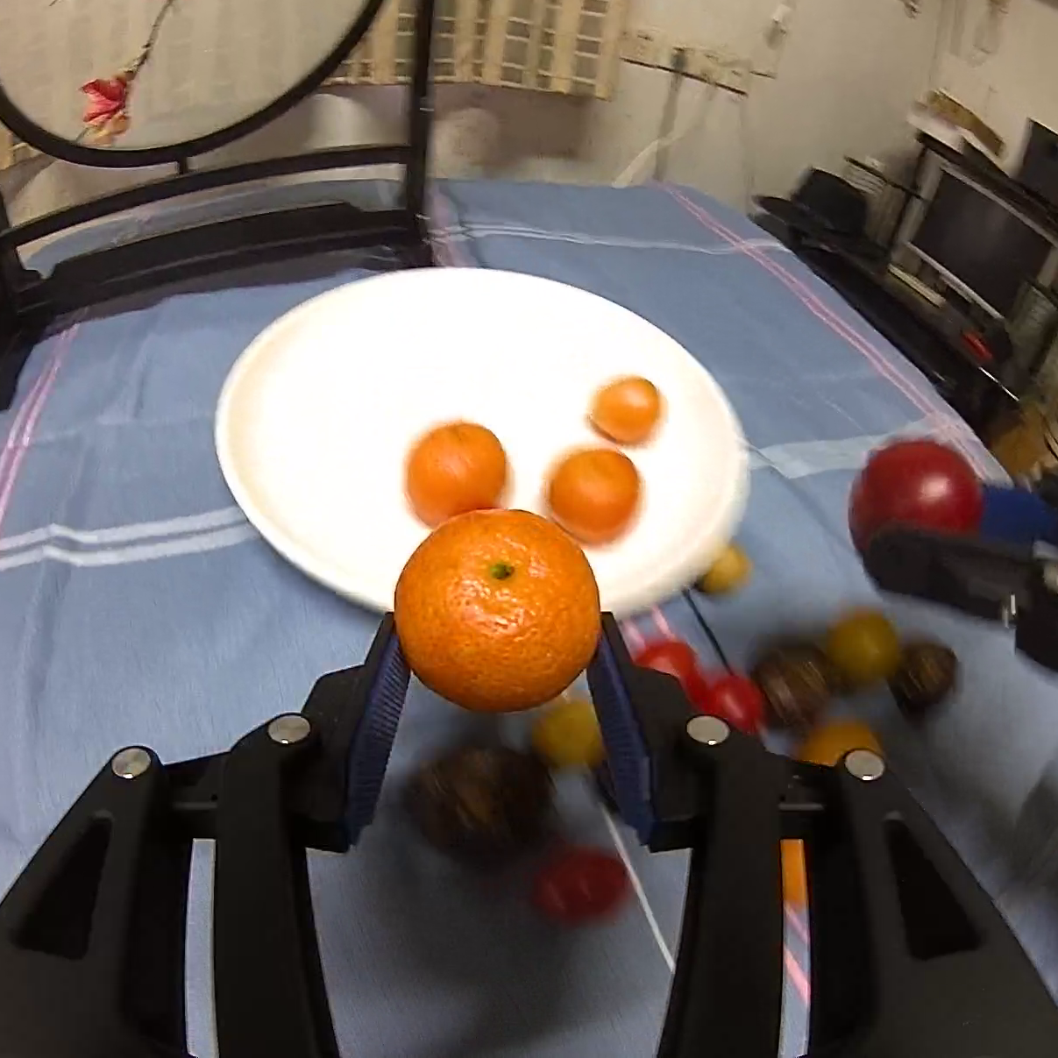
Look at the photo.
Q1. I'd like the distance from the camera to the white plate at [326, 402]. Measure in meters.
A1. 0.275

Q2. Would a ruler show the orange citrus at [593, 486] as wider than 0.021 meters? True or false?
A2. true

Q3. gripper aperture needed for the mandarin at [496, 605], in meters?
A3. 0.040

